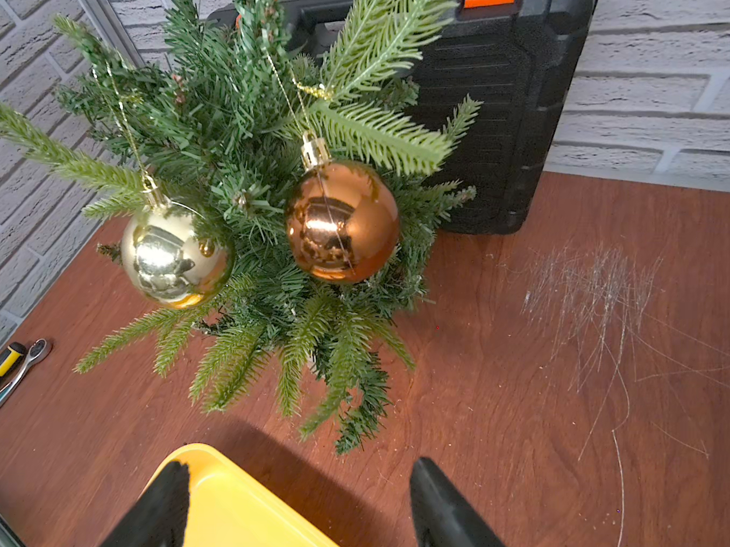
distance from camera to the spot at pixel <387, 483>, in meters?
0.383 m.
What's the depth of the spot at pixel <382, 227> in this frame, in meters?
0.142 m.
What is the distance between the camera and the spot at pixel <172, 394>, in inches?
17.8 in.
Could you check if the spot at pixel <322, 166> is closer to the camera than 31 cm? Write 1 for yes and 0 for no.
1
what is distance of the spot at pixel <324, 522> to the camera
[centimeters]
37.0 cm.
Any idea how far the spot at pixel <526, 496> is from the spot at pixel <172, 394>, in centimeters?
41.8 cm.
